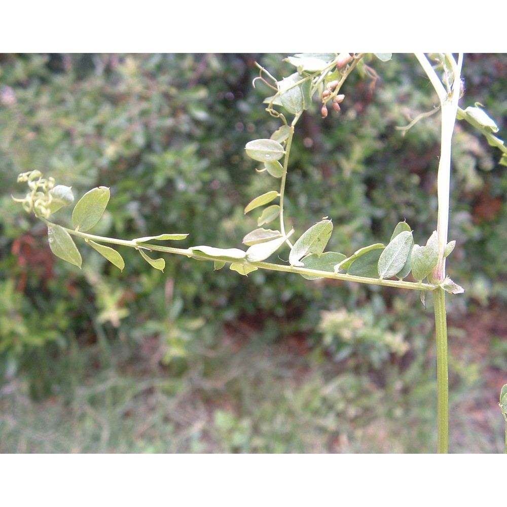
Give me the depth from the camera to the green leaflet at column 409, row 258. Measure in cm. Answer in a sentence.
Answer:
The green leaflet at column 409, row 258 appears at a camera distance of 34.7 cm.
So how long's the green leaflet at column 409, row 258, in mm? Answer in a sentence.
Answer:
The longest measurement of the green leaflet at column 409, row 258 is around 27 mm.
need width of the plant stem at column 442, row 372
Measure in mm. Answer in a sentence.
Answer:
To grasp the plant stem at column 442, row 372, the gripper must open about 5 mm.
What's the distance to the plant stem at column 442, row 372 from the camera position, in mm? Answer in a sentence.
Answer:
In this image, the depth of the plant stem at column 442, row 372 is roughly 328 mm.
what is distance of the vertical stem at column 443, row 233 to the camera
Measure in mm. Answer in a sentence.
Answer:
The vertical stem at column 443, row 233 lies at roughly 330 mm from the camera.
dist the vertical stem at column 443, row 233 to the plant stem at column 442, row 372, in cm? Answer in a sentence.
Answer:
The segment joining the vertical stem at column 443, row 233 and the plant stem at column 442, row 372 has a length of 6.3 cm.
